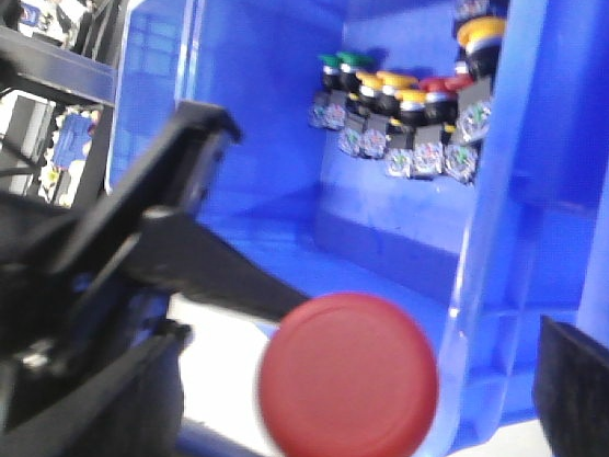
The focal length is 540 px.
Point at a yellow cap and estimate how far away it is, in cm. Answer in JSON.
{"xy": [483, 26], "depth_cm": 34.6}
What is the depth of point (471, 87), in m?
0.357
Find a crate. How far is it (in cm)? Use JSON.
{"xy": [480, 259], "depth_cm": 19.4}
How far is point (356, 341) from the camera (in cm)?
10.8
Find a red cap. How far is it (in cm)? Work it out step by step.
Pixel: (348, 383)
Opposite edges: (259, 390), (436, 390)
Size in pixels = 436 - 259 = 177 px
True size ~ 3.4 cm
Distance = focal length * true size / size in pixels = 540 * 3.4 / 177 = 10.4 cm
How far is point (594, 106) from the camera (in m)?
0.197
